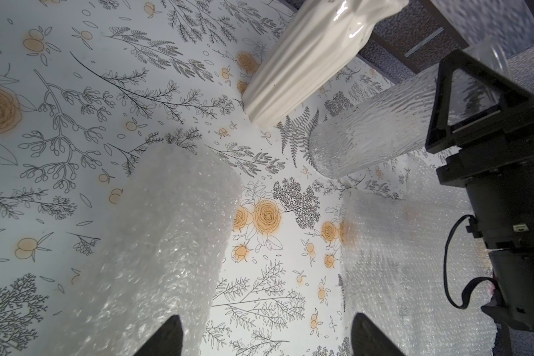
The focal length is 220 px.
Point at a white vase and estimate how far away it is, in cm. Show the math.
Location: (304, 62)
Endpoints: (290, 21), (339, 70)
Size in pixels = √((339 − 290)² + (70 − 21)²) = 69 px
Actual size ≈ 5.7 cm
Distance = focal length × actual size ÷ size in pixels = 220 × 5.7 ÷ 69 = 18.2 cm
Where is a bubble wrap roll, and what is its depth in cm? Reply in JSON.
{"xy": [164, 257], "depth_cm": 14.8}
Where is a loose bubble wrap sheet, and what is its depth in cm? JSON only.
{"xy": [407, 257], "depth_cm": 40.6}
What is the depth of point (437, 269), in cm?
43.4
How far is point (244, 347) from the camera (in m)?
0.243
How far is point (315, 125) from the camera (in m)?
0.352
